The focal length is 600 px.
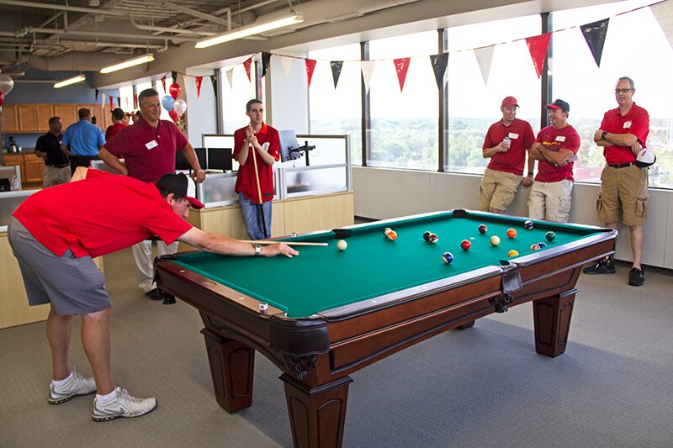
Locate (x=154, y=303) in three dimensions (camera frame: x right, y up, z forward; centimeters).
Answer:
(-139, -60, 456)

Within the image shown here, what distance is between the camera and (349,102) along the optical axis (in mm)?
8492

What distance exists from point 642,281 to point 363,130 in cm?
437

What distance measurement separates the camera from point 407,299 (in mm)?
2176

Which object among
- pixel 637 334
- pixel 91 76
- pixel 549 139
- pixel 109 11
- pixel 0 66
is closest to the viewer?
pixel 637 334

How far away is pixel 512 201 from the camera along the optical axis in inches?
237

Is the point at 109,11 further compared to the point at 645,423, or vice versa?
the point at 109,11

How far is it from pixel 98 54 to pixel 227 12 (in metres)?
5.95

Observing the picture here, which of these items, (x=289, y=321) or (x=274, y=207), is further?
(x=274, y=207)

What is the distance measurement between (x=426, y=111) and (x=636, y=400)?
506cm

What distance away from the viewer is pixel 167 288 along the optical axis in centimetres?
270

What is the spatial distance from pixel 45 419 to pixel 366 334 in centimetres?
171

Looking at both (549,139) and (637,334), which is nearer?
(637,334)

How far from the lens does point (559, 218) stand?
546 cm

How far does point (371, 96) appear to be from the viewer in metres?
8.12

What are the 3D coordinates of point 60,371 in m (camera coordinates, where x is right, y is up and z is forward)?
(-1.35, -0.72, 2.94)

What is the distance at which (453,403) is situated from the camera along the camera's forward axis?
2867 millimetres

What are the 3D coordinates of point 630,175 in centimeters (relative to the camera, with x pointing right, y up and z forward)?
(240, 40, 488)

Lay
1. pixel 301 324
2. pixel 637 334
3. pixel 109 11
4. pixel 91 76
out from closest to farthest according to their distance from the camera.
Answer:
1. pixel 301 324
2. pixel 637 334
3. pixel 109 11
4. pixel 91 76

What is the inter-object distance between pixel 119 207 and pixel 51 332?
793mm

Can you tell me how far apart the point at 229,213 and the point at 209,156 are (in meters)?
1.57

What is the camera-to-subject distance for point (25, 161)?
13.5 meters

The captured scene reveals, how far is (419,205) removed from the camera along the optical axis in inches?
287
